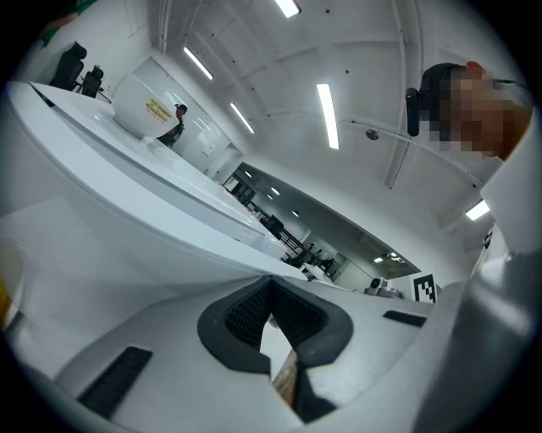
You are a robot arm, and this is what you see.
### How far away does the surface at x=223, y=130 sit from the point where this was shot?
4.37 m

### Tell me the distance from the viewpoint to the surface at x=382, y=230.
2.34 m

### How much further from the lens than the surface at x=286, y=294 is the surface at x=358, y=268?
4.08 m

